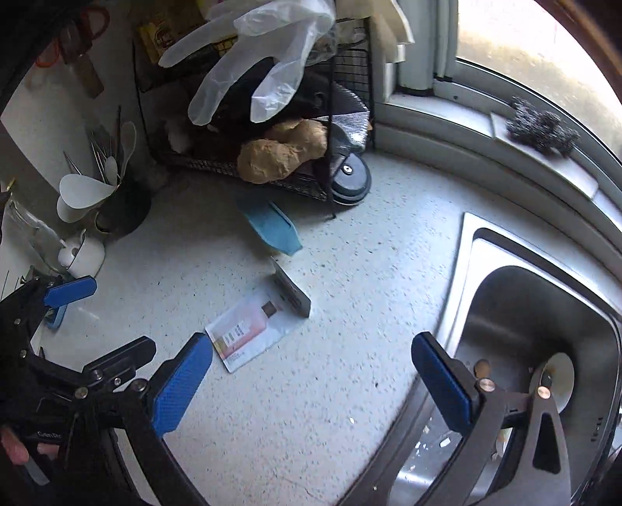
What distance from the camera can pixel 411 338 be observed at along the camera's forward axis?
7.10 inches

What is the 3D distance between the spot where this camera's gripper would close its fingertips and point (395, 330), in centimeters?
9.0

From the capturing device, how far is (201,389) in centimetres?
18.2

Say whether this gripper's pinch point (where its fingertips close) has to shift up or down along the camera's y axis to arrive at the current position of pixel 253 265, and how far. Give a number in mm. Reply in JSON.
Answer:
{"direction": "up", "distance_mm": 35}

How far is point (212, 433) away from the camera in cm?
16.1

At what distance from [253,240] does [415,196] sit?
0.187 m

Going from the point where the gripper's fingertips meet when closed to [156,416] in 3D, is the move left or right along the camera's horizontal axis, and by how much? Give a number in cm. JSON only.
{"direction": "left", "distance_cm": 5.1}

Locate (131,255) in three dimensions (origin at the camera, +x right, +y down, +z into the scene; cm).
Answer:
(-26.9, -1.3, 27.4)

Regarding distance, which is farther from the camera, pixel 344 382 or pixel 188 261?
pixel 188 261

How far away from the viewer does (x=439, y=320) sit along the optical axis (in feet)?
0.607

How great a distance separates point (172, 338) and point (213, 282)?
7.6cm

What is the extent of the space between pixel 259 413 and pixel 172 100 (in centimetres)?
52.8

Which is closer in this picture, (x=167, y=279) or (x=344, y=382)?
(x=344, y=382)

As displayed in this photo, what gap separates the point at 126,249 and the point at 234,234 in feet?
0.659

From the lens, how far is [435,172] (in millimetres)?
260

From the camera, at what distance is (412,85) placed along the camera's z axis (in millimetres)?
248

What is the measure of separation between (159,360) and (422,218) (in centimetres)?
31.9

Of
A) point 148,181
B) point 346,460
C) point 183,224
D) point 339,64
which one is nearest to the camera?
point 346,460

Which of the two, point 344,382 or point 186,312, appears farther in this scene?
point 186,312

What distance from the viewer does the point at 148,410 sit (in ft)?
0.168

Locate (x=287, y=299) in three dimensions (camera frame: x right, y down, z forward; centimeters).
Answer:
(-2.4, 3.2, 21.2)

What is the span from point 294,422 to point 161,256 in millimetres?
249

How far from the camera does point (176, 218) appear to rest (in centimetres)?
28.6

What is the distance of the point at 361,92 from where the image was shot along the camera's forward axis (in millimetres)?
243

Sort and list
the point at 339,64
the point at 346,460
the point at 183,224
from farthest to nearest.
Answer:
the point at 183,224 → the point at 339,64 → the point at 346,460

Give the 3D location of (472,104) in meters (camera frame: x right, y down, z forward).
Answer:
(0.226, -0.227, 0.224)

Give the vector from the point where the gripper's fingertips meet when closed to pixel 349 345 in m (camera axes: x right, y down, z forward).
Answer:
(0.028, 0.030, 0.057)
